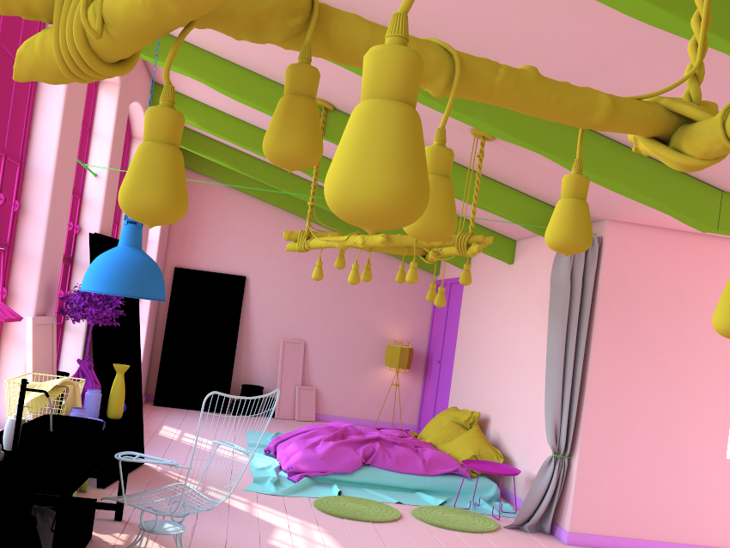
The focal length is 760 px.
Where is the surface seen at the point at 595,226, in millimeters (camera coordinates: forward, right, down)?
(7179, 2141, -440)

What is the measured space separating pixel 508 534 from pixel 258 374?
20.8 feet

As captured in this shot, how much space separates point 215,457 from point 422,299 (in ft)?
17.6

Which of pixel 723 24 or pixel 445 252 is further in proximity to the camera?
pixel 445 252

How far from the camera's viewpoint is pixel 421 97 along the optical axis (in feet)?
16.4

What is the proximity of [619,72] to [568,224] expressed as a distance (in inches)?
116

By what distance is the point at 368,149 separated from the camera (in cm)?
70

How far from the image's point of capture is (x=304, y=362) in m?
12.5

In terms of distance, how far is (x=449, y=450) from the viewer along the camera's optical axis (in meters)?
8.68

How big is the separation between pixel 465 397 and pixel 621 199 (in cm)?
473

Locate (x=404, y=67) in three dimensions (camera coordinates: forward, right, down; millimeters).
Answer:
(718, 37, -192)

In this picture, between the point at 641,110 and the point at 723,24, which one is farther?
the point at 723,24

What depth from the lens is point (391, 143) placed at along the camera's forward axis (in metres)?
0.70

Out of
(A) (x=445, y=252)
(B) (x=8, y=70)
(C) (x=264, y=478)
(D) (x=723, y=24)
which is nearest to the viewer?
(D) (x=723, y=24)

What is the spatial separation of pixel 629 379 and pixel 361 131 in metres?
6.75

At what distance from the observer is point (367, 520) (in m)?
6.58

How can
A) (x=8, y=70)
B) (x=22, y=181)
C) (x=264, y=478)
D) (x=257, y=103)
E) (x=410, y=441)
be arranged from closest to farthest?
(x=8, y=70) → (x=22, y=181) → (x=257, y=103) → (x=264, y=478) → (x=410, y=441)

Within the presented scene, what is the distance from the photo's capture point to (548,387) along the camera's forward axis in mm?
6959

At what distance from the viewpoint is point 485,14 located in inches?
165

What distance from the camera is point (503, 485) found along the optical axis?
849 cm

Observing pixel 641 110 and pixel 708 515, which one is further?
pixel 708 515

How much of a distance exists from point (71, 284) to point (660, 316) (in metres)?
5.34

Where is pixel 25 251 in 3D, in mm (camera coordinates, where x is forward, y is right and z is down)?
(5060, -2287, -154)
